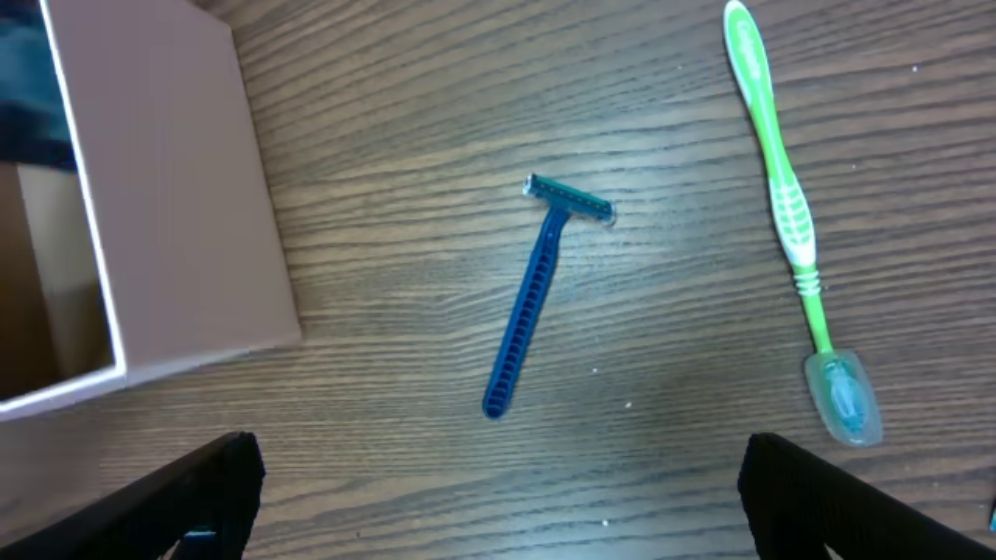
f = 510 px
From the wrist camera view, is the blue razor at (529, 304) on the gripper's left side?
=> No.
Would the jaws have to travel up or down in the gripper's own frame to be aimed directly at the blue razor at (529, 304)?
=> Down.
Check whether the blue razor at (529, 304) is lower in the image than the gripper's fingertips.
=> No.
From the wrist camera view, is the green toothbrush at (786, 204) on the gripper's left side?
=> No.
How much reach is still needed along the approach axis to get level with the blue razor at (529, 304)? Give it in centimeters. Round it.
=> Roughly 14 centimeters.
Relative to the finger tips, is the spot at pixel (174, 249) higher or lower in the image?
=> Higher.
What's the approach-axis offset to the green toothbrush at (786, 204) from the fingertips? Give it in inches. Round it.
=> Roughly 5 inches.
